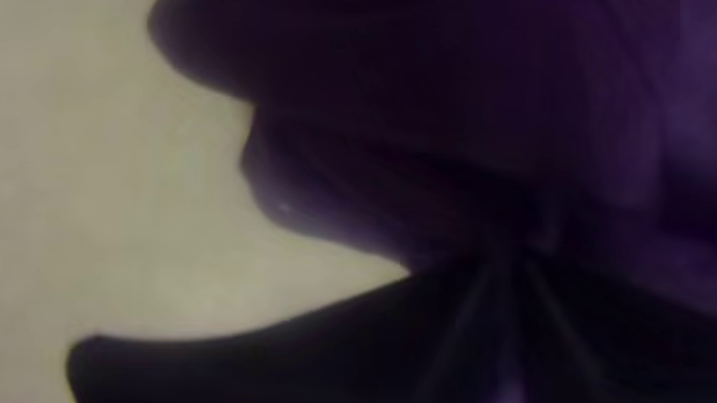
Question: At what distance from the camera does the spot at pixel (202, 247) appear?
[A] 0.099 m [B] 0.149 m [C] 0.066 m [D] 0.044 m
Answer: B

Question: At what distance from the camera does the spot at pixel (561, 211) appear?
[A] 0.053 m [B] 0.109 m
Answer: B

Question: At what distance from the camera does the spot at pixel (169, 125) appear?
[A] 0.153 m [B] 0.310 m
Answer: A

Question: At what distance from the camera does the spot at pixel (311, 162) appear?
[A] 0.264 m [B] 0.133 m
Answer: B

Question: At what distance from the camera does the spot at pixel (114, 332) appear?
[A] 0.224 m [B] 0.147 m [C] 0.526 m [D] 0.344 m
Answer: B

Question: At what distance from the camera does the spot at pixel (123, 282) appear?
[A] 0.148 m [B] 0.068 m [C] 0.324 m
Answer: A

Question: depth from camera for the spot at pixel (228, 284)
[A] 0.269 m [B] 0.147 m
Answer: B

